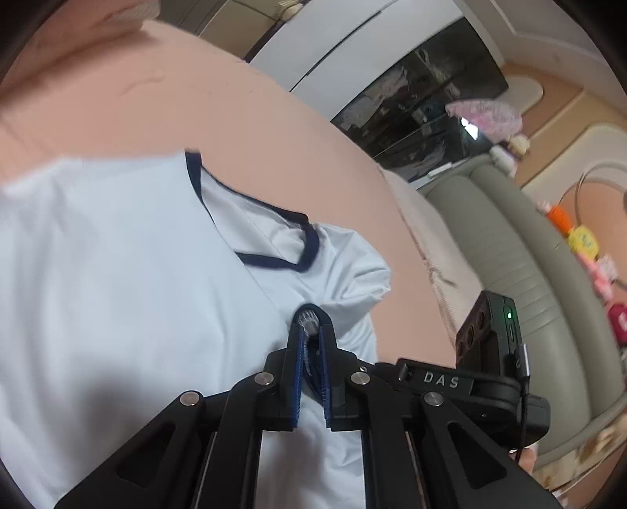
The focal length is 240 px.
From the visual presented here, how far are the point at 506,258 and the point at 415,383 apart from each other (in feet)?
3.50

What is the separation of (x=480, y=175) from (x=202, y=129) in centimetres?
143.4

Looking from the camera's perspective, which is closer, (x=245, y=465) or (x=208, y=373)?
(x=245, y=465)

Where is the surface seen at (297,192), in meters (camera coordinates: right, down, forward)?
(-0.019, -0.118, 0.358)

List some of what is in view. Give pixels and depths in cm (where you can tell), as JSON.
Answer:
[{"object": "sleeve", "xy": [310, 317]}, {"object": "pale blue shirt", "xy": [129, 282]}, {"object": "pink bed", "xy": [243, 118], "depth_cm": 39.0}]

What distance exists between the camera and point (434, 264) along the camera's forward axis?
1.998ft

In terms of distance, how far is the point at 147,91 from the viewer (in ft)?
0.78

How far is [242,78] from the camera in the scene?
0.56 metres

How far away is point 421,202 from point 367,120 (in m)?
1.13

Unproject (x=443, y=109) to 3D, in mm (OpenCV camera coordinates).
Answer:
(1146, -1379, 1526)

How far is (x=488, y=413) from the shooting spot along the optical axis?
0.08m

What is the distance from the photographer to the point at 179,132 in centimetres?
24.4

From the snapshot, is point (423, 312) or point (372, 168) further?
point (372, 168)

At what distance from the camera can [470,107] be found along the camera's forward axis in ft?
4.37

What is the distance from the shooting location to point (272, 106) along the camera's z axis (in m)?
0.56

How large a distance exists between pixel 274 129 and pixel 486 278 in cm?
95.1

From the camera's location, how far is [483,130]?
1.17 meters

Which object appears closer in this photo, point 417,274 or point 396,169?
point 417,274
